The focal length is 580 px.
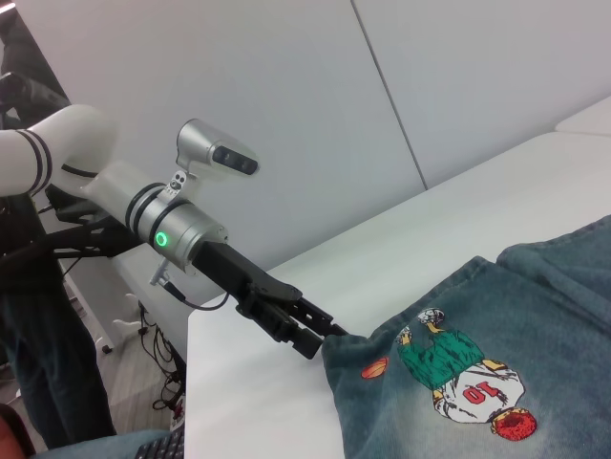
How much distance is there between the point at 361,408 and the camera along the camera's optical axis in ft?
1.442

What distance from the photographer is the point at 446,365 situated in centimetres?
44.4

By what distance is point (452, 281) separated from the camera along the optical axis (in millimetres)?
526

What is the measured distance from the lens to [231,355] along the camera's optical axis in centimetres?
63.9

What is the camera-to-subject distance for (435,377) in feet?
1.433

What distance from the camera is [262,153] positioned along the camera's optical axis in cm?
81.5

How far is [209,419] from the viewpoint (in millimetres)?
537

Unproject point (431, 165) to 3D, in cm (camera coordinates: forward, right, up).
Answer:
(86.7, 18.1, 9.7)

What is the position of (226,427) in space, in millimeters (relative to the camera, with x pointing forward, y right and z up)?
(510, -74, -173)

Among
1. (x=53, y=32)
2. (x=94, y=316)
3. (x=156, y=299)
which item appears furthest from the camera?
(x=94, y=316)

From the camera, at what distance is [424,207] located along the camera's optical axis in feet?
2.601

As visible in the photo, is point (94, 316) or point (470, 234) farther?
point (94, 316)

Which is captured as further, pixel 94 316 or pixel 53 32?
pixel 94 316

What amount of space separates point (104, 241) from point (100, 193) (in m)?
0.949

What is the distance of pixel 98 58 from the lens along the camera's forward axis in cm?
74.6

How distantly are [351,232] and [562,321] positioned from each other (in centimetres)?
42.9

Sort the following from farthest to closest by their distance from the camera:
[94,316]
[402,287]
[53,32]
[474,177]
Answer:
[94,316] → [474,177] → [53,32] → [402,287]

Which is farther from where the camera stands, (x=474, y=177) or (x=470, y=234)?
(x=474, y=177)

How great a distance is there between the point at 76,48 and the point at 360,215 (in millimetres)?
444

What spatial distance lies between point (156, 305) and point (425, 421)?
1043 mm

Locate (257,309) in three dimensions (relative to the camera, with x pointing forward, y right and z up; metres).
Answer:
(0.511, -0.047, -0.069)

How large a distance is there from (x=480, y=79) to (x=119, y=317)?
78.34 inches

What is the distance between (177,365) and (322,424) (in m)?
1.259
